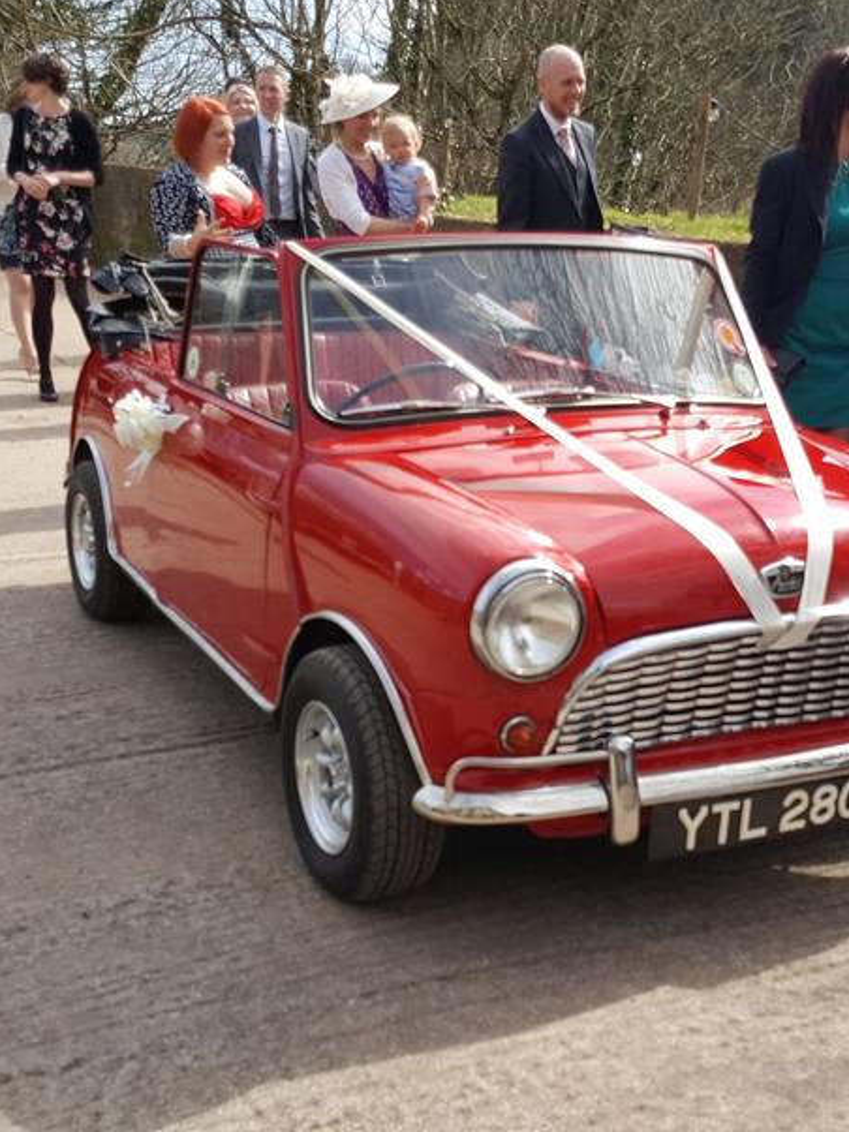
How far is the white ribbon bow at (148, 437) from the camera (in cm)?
481.6
